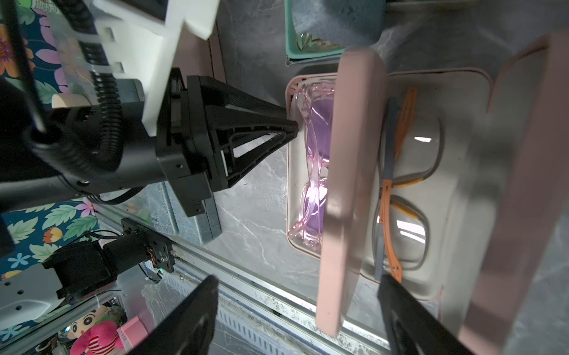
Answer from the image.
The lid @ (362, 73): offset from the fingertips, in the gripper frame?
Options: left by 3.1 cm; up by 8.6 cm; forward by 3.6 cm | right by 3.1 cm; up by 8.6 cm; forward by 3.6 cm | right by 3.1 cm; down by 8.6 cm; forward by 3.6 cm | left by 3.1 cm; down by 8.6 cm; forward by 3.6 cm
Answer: right by 3.1 cm; up by 8.6 cm; forward by 3.6 cm
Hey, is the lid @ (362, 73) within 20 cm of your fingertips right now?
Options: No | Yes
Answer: Yes
